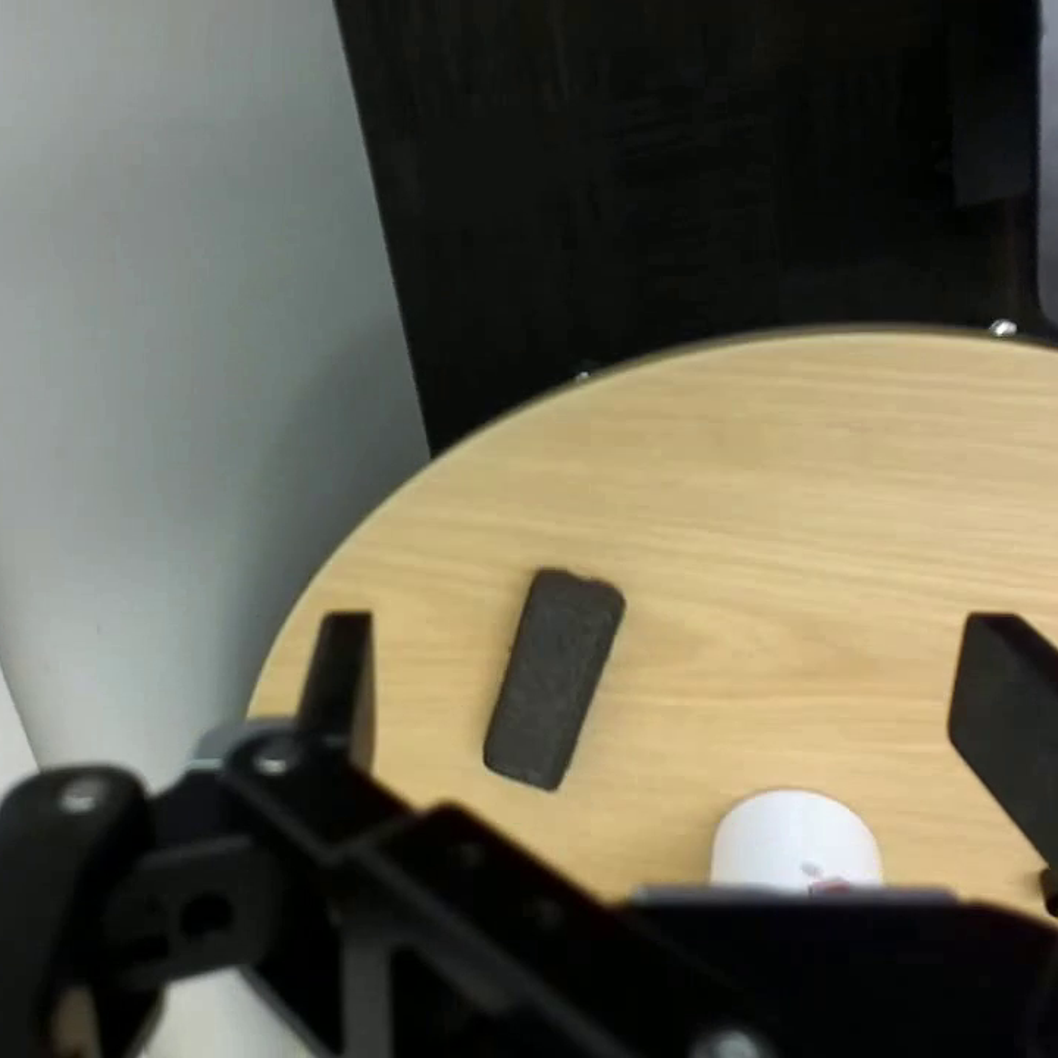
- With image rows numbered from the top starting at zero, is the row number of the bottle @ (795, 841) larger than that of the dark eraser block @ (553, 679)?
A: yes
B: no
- A
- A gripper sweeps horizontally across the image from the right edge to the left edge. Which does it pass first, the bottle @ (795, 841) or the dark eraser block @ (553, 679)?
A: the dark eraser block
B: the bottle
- B
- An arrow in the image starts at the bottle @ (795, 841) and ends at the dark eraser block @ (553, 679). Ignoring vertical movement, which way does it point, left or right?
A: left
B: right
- A
